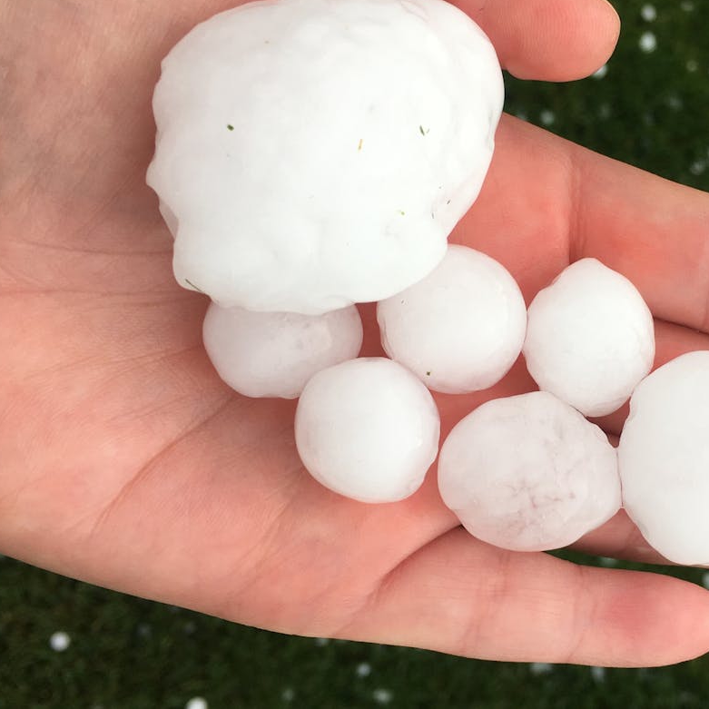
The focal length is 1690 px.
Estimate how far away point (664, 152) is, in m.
0.396
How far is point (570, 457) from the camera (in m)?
0.289
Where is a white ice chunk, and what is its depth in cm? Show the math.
Pixel: (320, 146)
Edges: (176, 241), (486, 37)
Span in the image = √((486 - 176)² + (241 - 37)²) = 371 px
Physical span ≈ 6.0 cm
Depth = focal length × physical span / span in the image = 1690 × 6.0 / 371 = 27.3 cm
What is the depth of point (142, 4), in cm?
28.8
